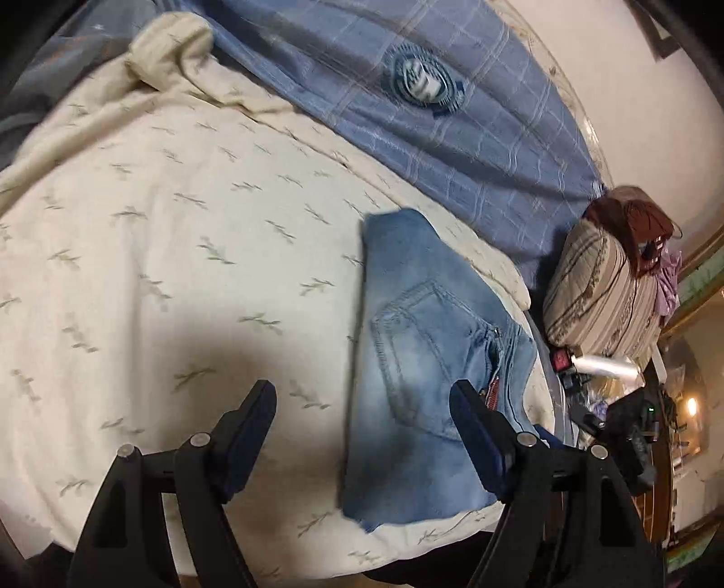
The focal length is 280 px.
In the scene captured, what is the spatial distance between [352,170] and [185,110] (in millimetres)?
221

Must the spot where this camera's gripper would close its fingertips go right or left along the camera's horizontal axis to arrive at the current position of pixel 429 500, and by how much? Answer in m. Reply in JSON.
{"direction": "right", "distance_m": 0.038}

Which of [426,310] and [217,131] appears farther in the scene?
[217,131]

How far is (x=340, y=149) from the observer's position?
12.86 inches

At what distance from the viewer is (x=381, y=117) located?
1.160 ft

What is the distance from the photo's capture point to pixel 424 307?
180 mm

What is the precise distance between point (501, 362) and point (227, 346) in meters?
0.200

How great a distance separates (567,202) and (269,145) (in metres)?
0.689

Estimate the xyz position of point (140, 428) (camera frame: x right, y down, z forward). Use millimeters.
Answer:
(-102, 54, 90)

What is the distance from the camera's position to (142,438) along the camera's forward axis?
3.47 inches

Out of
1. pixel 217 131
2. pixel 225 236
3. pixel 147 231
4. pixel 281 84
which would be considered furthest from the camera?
pixel 281 84

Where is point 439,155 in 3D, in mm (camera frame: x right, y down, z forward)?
(136, -269, 412)

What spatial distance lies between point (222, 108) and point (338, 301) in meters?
0.273

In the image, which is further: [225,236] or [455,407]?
[225,236]

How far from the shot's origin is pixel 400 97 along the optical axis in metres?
0.342

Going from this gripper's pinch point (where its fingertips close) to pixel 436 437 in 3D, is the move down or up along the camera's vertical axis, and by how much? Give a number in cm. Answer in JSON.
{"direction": "down", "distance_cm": 3.9}

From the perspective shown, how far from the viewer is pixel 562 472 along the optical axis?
0.056 metres

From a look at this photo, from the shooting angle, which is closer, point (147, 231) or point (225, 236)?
point (147, 231)

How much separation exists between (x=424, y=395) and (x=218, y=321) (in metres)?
0.125

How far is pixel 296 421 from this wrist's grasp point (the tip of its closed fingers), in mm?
48

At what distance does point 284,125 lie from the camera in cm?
28.5

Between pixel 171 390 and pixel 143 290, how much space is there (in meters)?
0.057

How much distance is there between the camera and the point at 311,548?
0.382 feet

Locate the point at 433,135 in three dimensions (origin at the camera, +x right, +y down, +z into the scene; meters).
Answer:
(0.120, -0.292, 0.383)

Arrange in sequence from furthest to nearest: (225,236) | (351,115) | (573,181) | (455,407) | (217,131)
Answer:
(573,181) > (351,115) > (217,131) > (225,236) > (455,407)

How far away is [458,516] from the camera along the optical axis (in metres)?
0.195

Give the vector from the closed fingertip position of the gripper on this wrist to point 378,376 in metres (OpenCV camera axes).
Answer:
(0.011, 0.003, 0.027)
